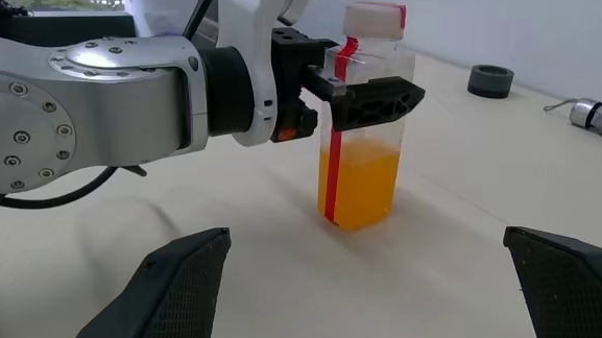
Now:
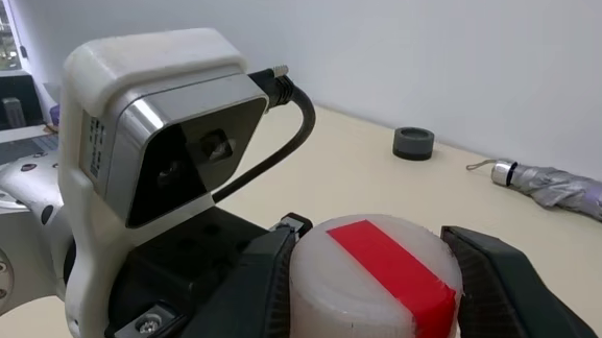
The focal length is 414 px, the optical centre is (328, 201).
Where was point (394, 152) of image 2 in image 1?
[470, 90]
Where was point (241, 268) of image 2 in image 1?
on the gripper
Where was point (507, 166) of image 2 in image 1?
[589, 106]
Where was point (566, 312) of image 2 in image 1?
on the gripper
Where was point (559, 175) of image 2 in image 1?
out of view
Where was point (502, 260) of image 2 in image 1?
on the gripper
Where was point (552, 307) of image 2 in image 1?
on the gripper
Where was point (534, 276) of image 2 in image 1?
on the gripper
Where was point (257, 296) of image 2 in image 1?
on the gripper
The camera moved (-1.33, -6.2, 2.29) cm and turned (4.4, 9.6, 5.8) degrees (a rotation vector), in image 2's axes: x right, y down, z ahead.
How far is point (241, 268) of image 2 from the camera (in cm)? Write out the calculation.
Match in image 1: it moves with the camera, so can't triangulate
Depth by eye ~ 7.6 cm
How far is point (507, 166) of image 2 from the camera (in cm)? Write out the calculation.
Match in image 1: (589, 106)
Lens distortion: small
Corrected for the turn = (589, 106) rotated by (-4.4, -9.6, -5.8) degrees = (490, 125)
Shift in y = 125 - 166 = -41 px
Pixels from centre = 125 - 201 = -76 px
Depth = (focal length * move down - pixels from centre * move ahead) / shift = (414 * (-6.2) - (-76) * 2.29) / (-41) = (-2566.8 - (-174.04)) / (-41) = -2392.76 / (-41) = 58.4 cm
